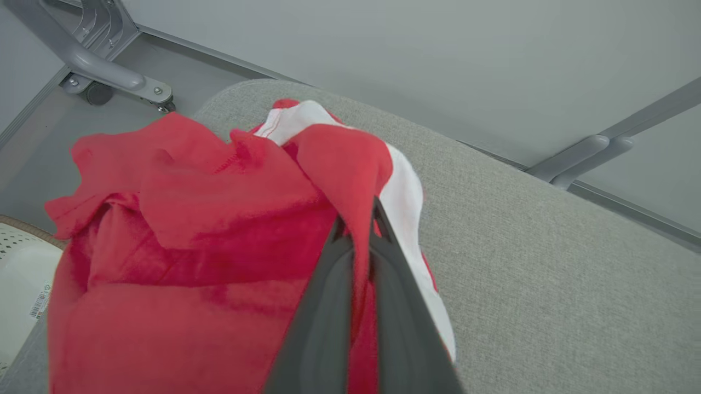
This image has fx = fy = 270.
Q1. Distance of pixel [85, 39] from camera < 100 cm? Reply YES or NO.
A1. YES.

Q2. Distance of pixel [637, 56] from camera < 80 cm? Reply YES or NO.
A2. YES.

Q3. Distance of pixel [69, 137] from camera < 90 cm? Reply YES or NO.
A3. YES.

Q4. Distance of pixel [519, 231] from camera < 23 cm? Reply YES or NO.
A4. YES.

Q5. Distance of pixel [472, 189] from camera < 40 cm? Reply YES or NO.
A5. YES.

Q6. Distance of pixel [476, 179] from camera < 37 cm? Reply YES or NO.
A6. YES.

